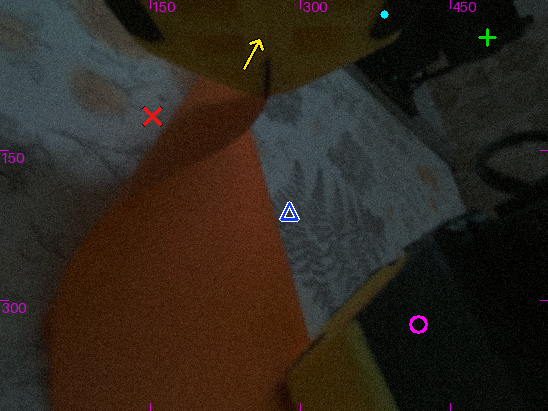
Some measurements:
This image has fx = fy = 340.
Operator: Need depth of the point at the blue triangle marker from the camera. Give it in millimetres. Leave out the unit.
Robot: 169
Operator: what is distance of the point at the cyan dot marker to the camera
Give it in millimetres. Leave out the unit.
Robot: 55
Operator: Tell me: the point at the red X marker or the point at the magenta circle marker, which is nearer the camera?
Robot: point at the magenta circle marker
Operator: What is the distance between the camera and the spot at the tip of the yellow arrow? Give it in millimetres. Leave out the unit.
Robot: 62
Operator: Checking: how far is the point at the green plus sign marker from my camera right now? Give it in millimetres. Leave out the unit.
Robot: 333
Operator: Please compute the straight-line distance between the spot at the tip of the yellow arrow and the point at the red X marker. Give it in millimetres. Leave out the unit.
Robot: 78
